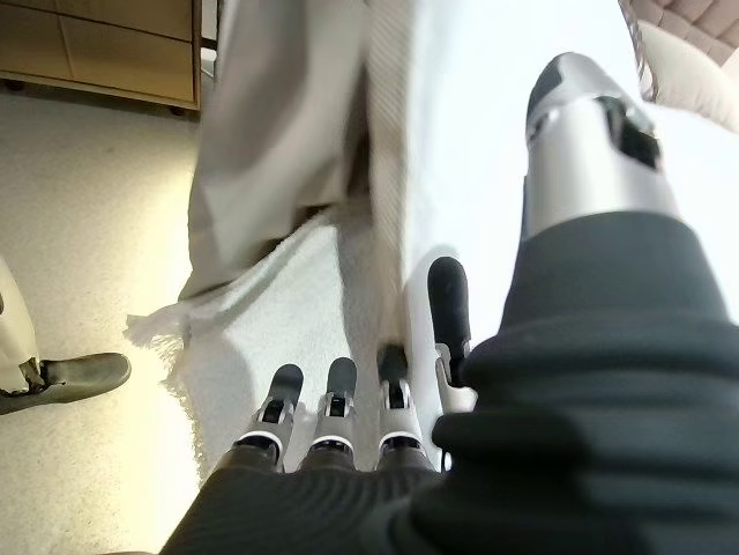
What depth does the camera see the surface at (x=183, y=172) at? (in centimeters) Just the number. -> 72.3
